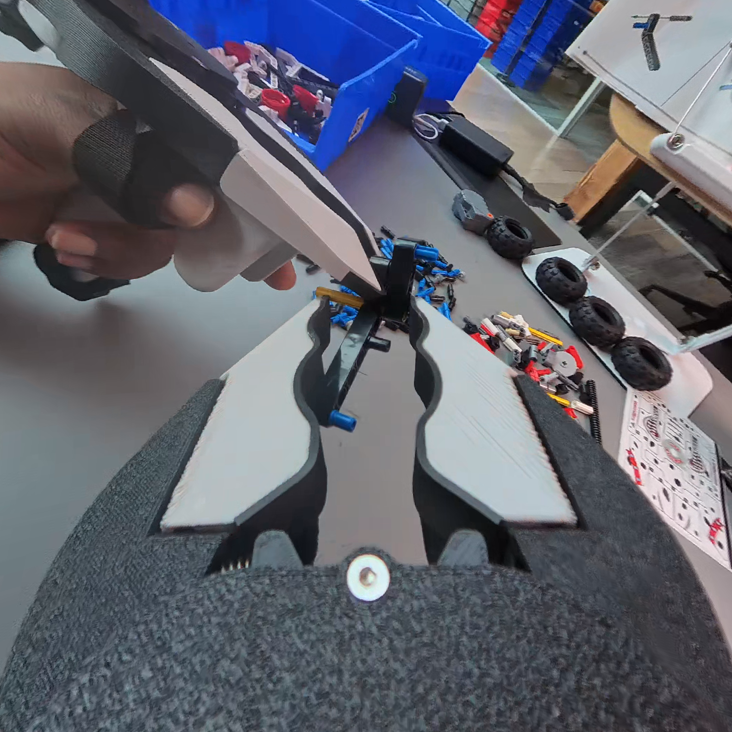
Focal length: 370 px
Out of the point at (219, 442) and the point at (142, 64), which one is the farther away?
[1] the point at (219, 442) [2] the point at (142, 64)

2

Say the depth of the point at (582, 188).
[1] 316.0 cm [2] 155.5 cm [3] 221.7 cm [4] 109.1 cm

3

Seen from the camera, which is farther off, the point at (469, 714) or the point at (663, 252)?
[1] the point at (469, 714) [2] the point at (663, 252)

2

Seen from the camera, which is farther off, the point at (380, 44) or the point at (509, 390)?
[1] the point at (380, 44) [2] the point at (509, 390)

1

